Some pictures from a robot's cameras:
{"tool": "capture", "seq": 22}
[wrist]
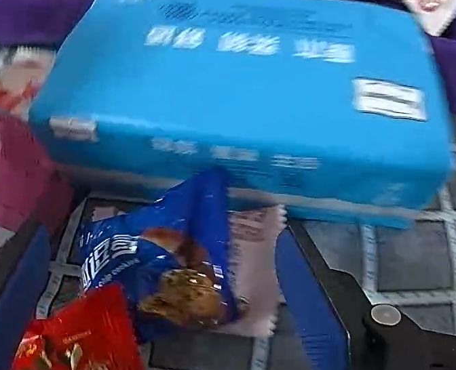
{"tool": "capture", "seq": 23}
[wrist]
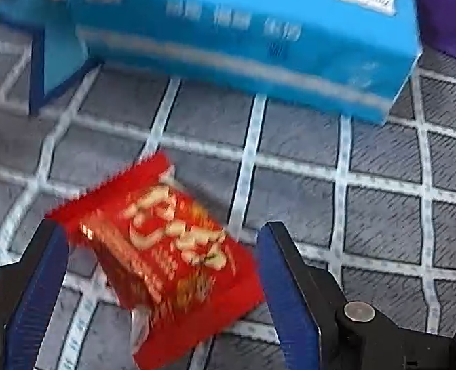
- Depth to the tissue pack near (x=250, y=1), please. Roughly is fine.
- It's roughly 15 cm from the lens.
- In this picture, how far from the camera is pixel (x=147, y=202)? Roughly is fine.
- 14 cm, roughly.
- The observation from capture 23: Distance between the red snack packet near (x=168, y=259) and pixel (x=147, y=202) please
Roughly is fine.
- Close to 2 cm.
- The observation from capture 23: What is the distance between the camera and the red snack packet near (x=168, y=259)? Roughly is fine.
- Around 13 cm.
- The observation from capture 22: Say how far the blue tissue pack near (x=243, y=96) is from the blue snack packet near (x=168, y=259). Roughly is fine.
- Estimated: 6 cm.
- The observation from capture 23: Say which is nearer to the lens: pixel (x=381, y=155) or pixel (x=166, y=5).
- Pixel (x=166, y=5) sits closer.
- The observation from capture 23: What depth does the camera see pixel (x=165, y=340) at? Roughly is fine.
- 13 cm.
